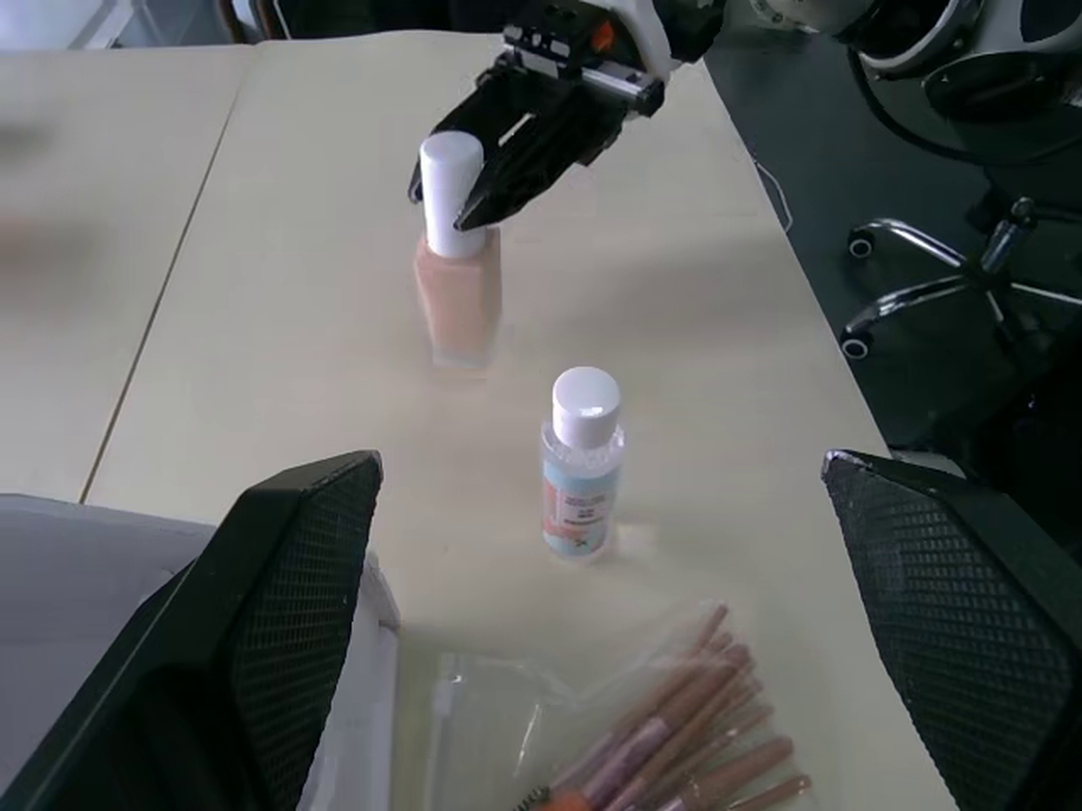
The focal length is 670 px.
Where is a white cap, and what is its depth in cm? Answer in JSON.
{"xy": [587, 406], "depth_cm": 22.0}
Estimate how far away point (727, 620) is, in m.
0.272
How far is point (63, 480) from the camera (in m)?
0.316
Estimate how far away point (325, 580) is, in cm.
7.8
